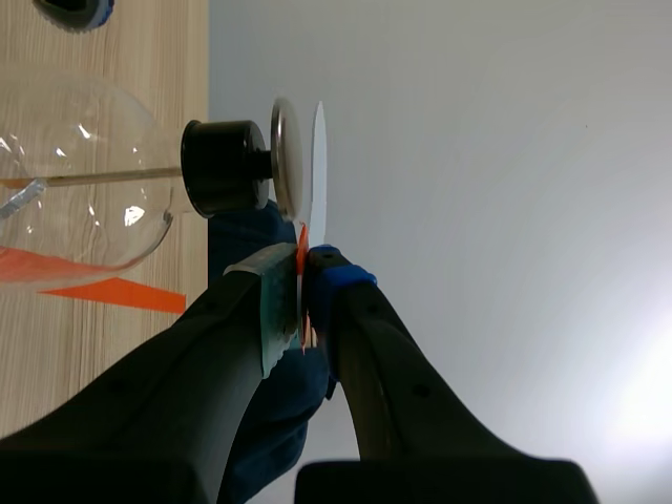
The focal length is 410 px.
the point at (22,26) z-depth	9.0 inches.
the point at (519,362) ↔ the point at (372,374) distance	49.1 inches.
the point at (521,272) range from camera	39.2 inches.
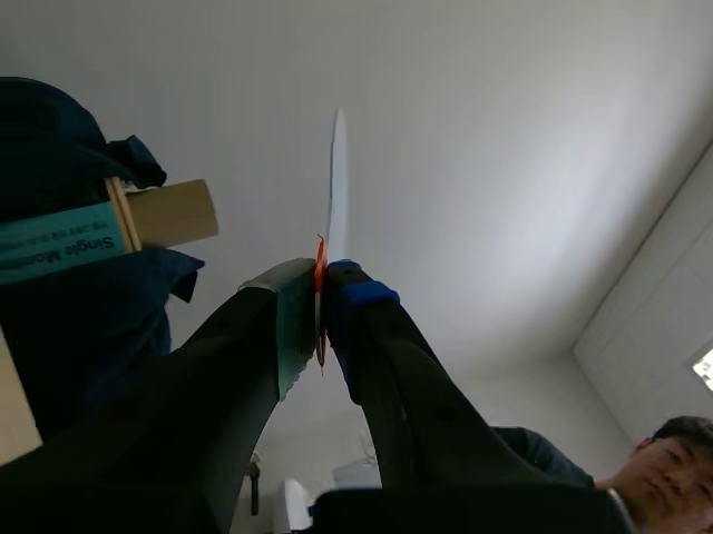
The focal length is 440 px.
the point at (627,396) z-depth	81.0 inches.
the point at (468,200) ↔ the point at (422,151) distance	10.2 inches.
the point at (468,200) range from camera	49.7 inches.
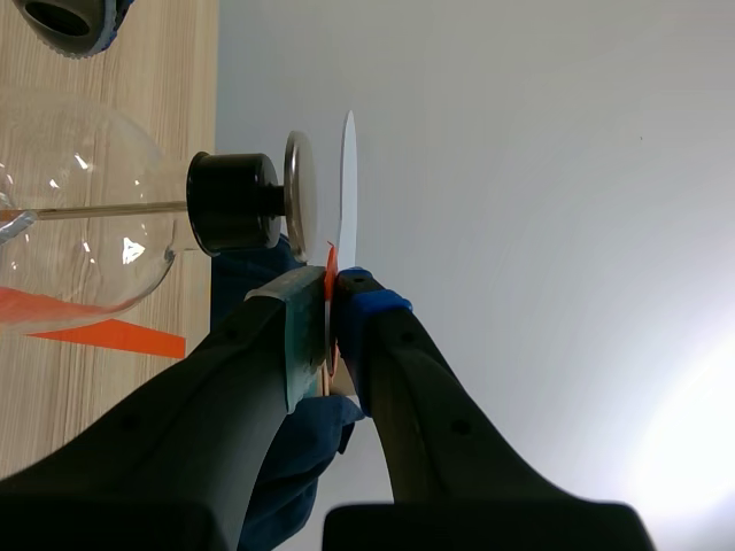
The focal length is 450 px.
the metal plate at (298,194) z-depth	5.9 inches.
the point at (655,39) ↔ the metal plate at (298,194) distance	33.6 inches.
the point at (318,424) range from camera	20.4 inches.
